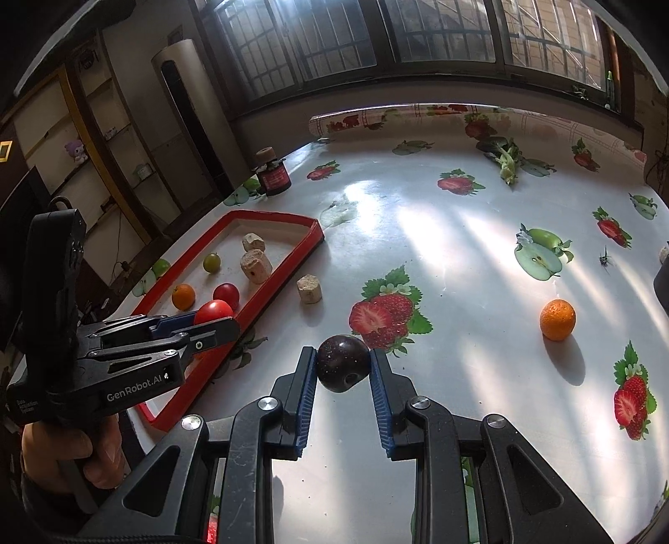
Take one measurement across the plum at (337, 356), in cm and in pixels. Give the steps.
Real size ≈ 2.6 cm
Opposite edges: (326, 339), (357, 383)
Apparent size = √((357 − 326)² + (383 − 339)²) = 54 px
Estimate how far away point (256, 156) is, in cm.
41.8
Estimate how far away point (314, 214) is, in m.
0.376
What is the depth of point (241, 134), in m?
1.775
